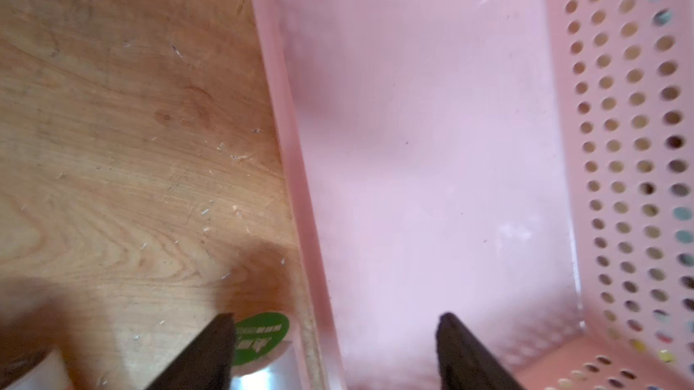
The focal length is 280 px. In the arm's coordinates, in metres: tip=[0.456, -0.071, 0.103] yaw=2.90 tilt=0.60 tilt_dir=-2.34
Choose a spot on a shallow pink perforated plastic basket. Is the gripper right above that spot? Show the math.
Shallow pink perforated plastic basket: pixel (488, 70)
Where the gripper would land: (288, 261)
Error right in the image ≈ 0.156 m
Error up in the image ≈ 0.128 m
Image right, in the arm's axes = (cos(yaw), sin(yaw)) = (cos(2.90), sin(2.90)) = (-0.971, 0.239)
Image up, in the arm's axes = (-sin(yaw), cos(yaw)) = (-0.239, -0.971)
Move = error right · image right + error up · image up = 0.156 · (-0.971, 0.239) + 0.128 · (-0.239, -0.971) = (-0.182, -0.087) m
New position = tip + move = (0.456, -0.071) + (-0.182, -0.087) = (0.274, -0.158) m
Length of the move = √((-0.182)² + (-0.087)²) = 0.202 m
Lined up (within 0.02 m)? 0.202 ≥ 0.02, so no
